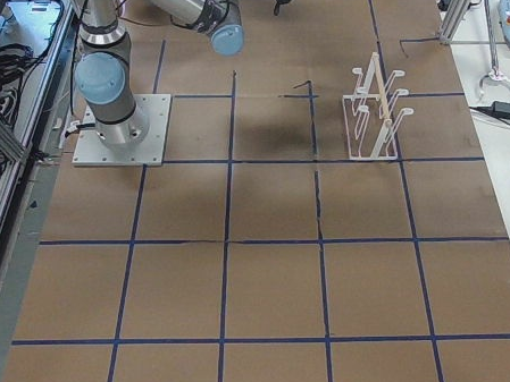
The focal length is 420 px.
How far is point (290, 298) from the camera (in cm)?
99.4
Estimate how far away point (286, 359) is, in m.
0.926
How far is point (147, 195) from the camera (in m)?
1.128
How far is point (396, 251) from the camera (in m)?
1.044
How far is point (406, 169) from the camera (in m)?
1.159
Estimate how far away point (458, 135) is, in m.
1.217
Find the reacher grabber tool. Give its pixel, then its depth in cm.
(495, 76), 141.1 cm
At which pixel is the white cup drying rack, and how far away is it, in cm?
(382, 121), 102.5 cm
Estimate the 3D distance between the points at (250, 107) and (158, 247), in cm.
50.2
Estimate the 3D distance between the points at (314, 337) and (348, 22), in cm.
105.9
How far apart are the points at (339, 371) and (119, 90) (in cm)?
84.1
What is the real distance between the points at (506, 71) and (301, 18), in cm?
72.5
